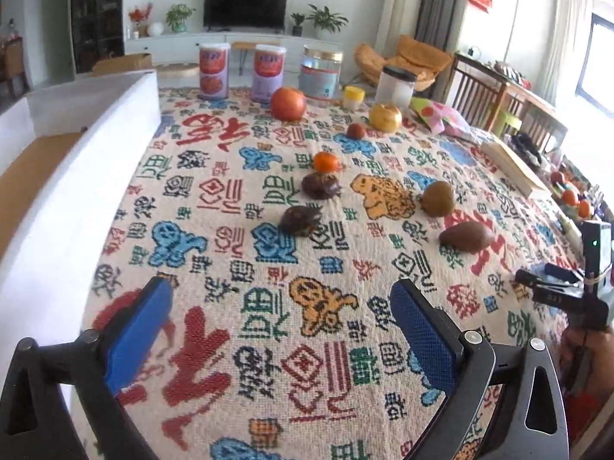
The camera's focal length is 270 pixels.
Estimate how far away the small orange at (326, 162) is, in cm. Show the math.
True size ~ 3.7 cm
Edge pixels: (313, 162), (340, 162)
Size in pixels = 340 - 313 = 27 px
Depth = focal length * true size / size in pixels = 270 * 3.7 / 27 = 37.0 cm
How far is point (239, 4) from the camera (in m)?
2.178
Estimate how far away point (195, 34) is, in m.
2.272
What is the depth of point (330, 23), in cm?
229.9
